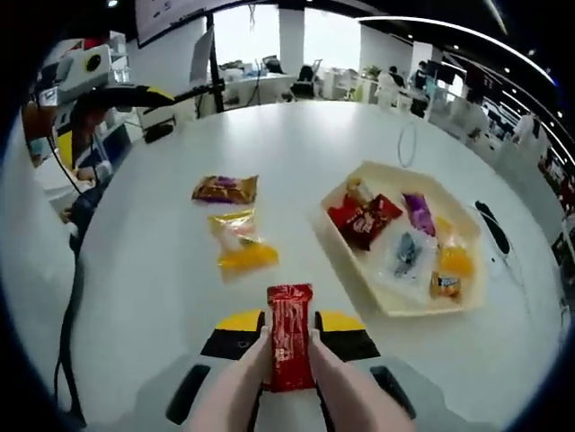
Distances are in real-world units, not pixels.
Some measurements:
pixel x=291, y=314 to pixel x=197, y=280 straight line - 9.3 centimetres
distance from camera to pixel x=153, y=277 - 15.2 centimetres
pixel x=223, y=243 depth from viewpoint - 18.0 centimetres
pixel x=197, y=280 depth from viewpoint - 15.5 centimetres
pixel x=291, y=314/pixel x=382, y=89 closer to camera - pixel x=291, y=314
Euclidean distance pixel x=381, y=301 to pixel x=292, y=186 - 17.4 centimetres
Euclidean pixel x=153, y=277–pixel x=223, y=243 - 8.7 centimetres
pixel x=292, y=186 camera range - 24.5 centimetres
